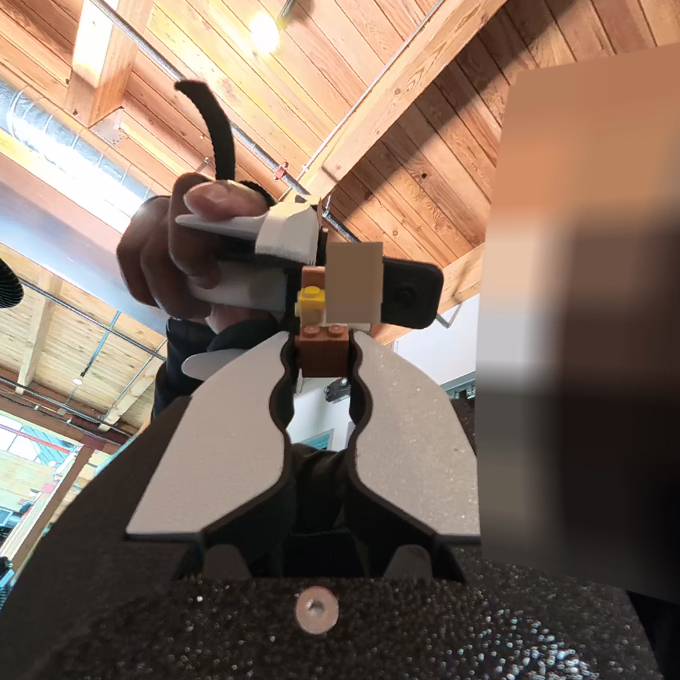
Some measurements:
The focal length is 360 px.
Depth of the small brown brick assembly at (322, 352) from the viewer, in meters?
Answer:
Somewhere near 0.118 meters.
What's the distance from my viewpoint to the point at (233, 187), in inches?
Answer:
6.1 inches from the camera.
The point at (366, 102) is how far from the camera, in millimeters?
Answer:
Approximately 2024 millimeters.
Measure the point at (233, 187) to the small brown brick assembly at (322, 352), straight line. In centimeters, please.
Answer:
About 8.8 centimeters apart.
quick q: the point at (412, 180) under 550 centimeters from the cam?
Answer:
yes
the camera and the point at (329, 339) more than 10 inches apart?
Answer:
no
